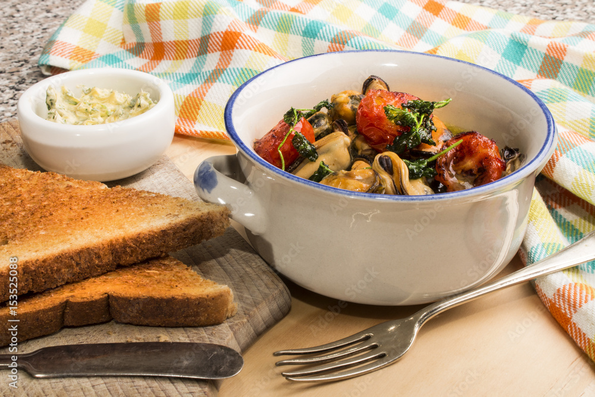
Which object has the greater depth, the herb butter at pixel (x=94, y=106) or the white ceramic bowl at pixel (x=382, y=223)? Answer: The herb butter sits farther back.
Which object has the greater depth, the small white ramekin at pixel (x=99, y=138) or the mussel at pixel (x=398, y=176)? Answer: The small white ramekin sits farther back.
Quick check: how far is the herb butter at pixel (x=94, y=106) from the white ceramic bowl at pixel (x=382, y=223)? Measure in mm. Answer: I'd say 212 mm.
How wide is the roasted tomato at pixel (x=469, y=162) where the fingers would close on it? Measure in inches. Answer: Looks like 1.2 in.
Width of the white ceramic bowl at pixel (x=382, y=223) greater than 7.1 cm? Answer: yes
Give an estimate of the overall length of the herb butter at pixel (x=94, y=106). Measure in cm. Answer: Roughly 6.2 cm at its longest.
